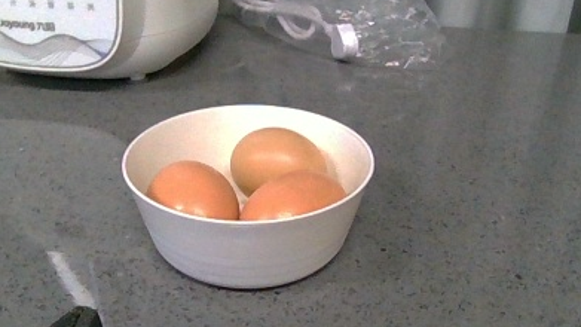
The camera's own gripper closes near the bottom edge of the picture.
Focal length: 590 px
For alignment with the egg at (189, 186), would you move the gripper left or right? left
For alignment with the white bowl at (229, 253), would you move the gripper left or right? left
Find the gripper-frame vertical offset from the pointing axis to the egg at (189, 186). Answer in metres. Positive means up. -0.06
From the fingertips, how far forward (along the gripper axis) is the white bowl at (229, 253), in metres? 0.13
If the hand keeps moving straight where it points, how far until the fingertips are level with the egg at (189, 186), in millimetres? 160
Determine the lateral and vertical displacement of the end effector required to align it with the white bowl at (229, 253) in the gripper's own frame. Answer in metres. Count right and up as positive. -0.03, -0.08
